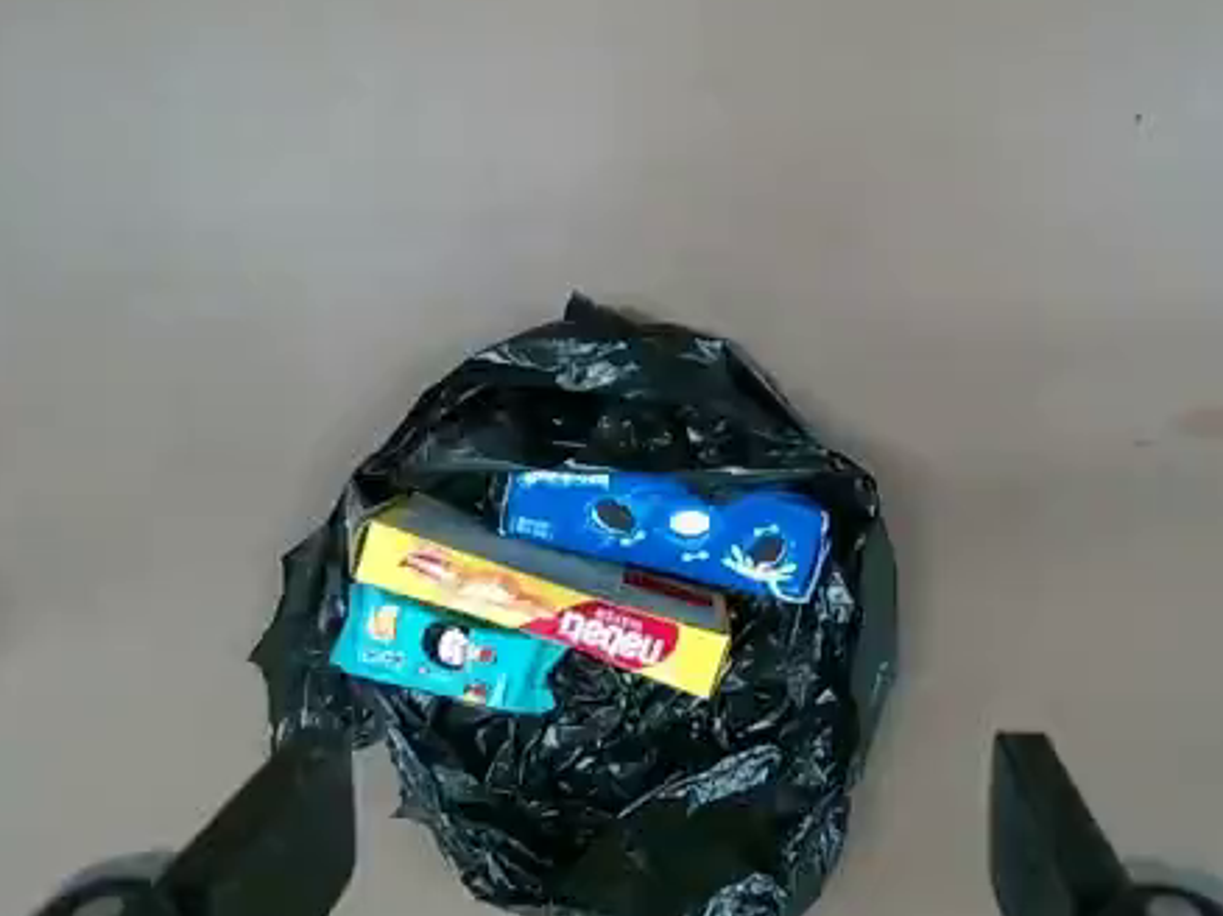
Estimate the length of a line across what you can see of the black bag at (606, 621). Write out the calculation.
Real span ≈ 33.7 cm
Edges: (382, 447), (847, 809)
Span in the image = √((847 - 382)² + (809 - 447)²) = 589 px
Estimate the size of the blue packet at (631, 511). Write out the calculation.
Real span ≈ 17.9 cm
Edges: (506, 484), (825, 555)
Span in the image = √((825 - 506)² + (555 - 484)²) = 327 px
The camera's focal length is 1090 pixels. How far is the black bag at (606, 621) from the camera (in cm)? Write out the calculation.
Distance = focal length × real span / span in the image = 1090 × 33.7 / 589 = 62.4 cm
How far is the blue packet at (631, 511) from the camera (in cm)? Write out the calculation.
Distance = focal length × real span / span in the image = 1090 × 17.9 / 327 = 59.7 cm
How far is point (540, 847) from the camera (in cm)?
66.0
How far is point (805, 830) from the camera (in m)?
0.622
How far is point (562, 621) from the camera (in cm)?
56.5
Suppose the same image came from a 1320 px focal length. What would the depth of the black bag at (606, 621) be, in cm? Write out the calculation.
Distance = focal length × real span / span in the image = 1320 × 33.7 / 589 = 75.5 cm
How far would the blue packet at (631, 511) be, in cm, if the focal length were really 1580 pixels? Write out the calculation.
Distance = focal length × real span / span in the image = 1580 × 17.9 / 327 = 86.5 cm
